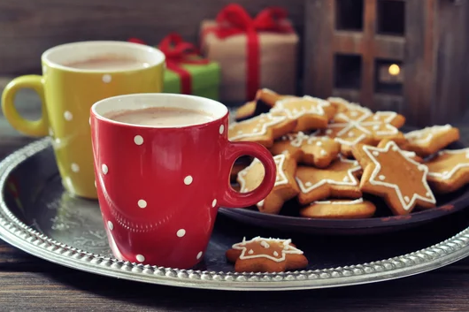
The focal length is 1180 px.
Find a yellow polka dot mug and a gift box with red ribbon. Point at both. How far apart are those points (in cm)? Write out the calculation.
Yellow polka dot mug: at (79, 95), depth ~ 79.7 cm
Gift box with red ribbon: at (251, 51), depth ~ 106.6 cm
Offset in the image plane ~ 13.7 cm
Depth offset = 106.6 - 79.7 = 26.9 cm
Straight-line distance = sqrt(offset in the image plane**2 + depth offset**2) = sqrt(13.7**2 + 26.9**2) = 30.2 cm
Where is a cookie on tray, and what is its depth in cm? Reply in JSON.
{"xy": [394, 178], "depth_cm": 75.9}
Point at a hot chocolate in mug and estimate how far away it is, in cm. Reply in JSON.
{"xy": [167, 175], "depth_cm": 69.2}
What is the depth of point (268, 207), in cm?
74.7
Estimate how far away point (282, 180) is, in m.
0.75
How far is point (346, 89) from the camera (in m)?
1.04
